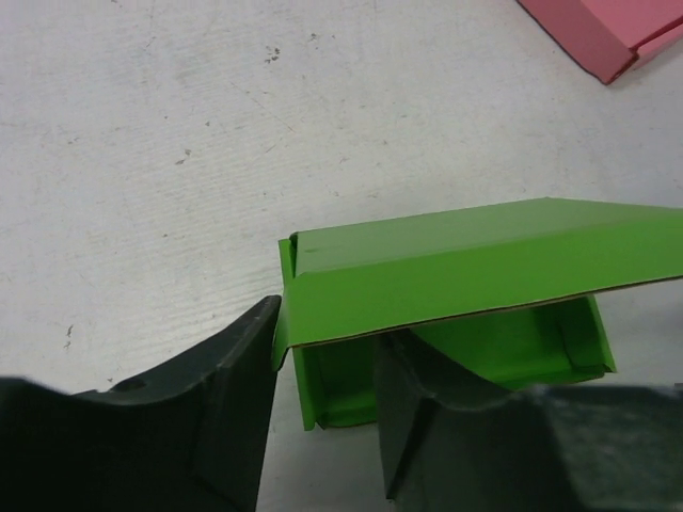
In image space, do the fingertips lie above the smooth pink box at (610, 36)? No.
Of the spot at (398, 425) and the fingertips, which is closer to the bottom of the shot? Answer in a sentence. The spot at (398, 425) is nearer the bottom of the shot than the fingertips.
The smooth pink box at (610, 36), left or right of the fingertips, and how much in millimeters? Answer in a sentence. The side offset from the fingertips to the smooth pink box at (610, 36) works out to 146 mm to the right.
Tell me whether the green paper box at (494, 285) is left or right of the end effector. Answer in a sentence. Relative to the end effector, the green paper box at (494, 285) falls on the right.
